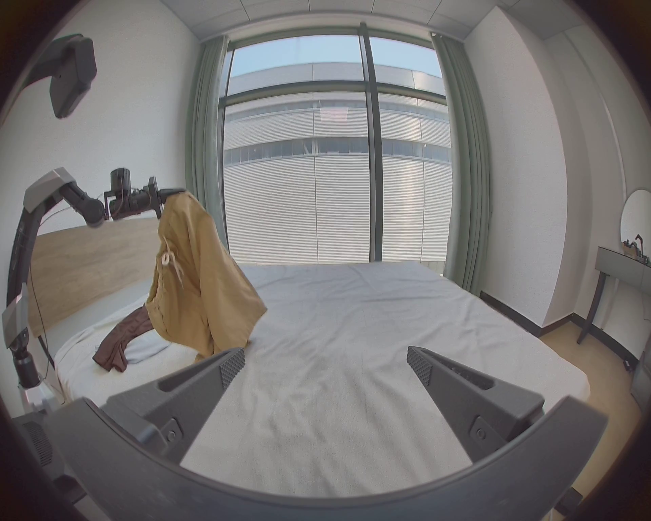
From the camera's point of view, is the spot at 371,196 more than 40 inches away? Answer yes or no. Yes.
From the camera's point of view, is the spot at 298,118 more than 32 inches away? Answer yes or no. Yes.
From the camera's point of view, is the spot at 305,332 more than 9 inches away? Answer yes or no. Yes.
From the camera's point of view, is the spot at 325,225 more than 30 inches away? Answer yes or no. Yes.
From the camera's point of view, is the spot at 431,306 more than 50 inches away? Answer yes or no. No.
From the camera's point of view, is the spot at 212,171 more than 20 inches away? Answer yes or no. Yes.
